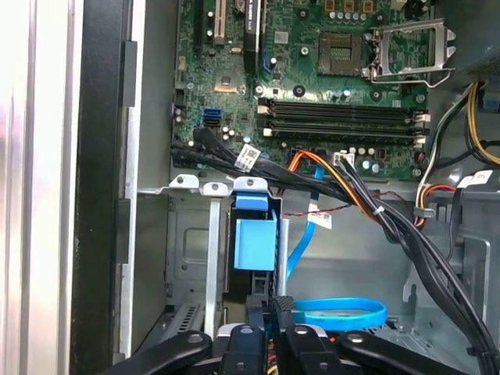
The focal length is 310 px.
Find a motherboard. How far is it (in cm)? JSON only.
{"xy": [273, 72], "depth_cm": 29.9}
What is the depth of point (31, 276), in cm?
32.2
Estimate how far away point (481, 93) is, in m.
0.306
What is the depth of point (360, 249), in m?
0.319
